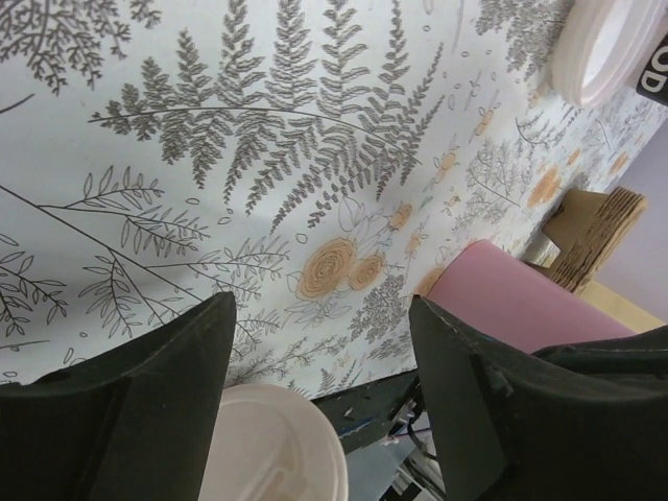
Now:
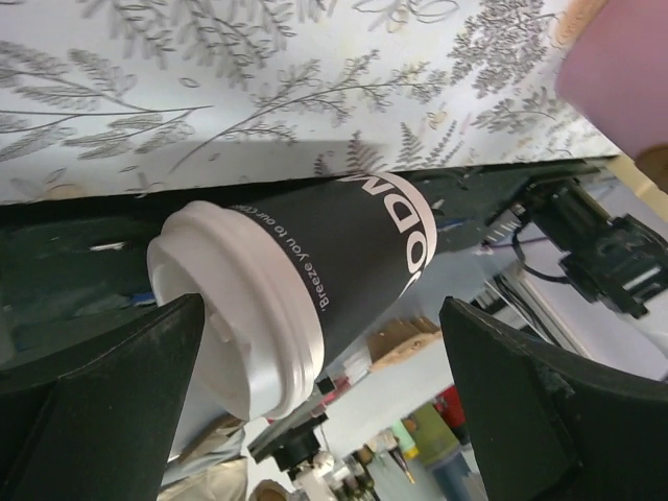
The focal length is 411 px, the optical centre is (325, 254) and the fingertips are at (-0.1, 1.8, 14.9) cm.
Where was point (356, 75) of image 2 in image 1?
[294, 351]
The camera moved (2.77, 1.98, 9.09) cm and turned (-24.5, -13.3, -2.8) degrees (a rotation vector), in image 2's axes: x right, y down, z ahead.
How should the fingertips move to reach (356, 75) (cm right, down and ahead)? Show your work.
Match in image 1: (294, 351)
Lens distortion: small
Corrected for the turn = (294, 351) rotated by (24.5, 13.3, 2.8) degrees = (391, 173)
Shift in y = 173 - 75 = 98 px
Pixels from centre = 173 - 254 = -81 px
Depth = (focal length * move down - pixels from centre * move ahead) / shift = (411 * 1.98 - (-81) * 9.09) / 98 = (813.78 - (-736.29)) / 98 = 1550.07 / 98 = 15.8 cm
Right of the camera = (x - centre x) * depth / focal length = (356 - 325) * 15.8 / 411 = 1.2 cm
Down from the camera = (y - centre y) * depth / focal length = (75 - 254) * 15.8 / 411 = -6.9 cm
Offset = (right, down, depth) - fingertips = (1.2, -6.9, 15.8) - (-0.1, 1.8, 14.9) = (1.3, -8.7, 0.9) cm
Would the fingertips close on that exact spot? no
